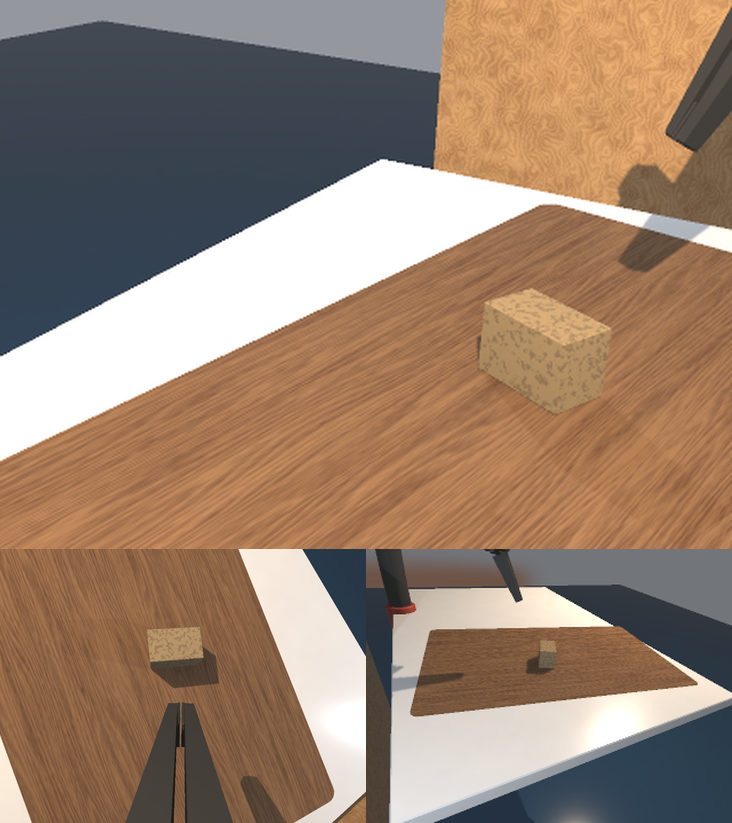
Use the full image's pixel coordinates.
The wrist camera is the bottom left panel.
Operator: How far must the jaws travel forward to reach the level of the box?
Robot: 4.8 inches from the fingertips.
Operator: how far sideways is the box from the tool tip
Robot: From here, 0.3 inches to the left.
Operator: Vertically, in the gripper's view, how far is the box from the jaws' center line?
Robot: About 0.8 inches up.
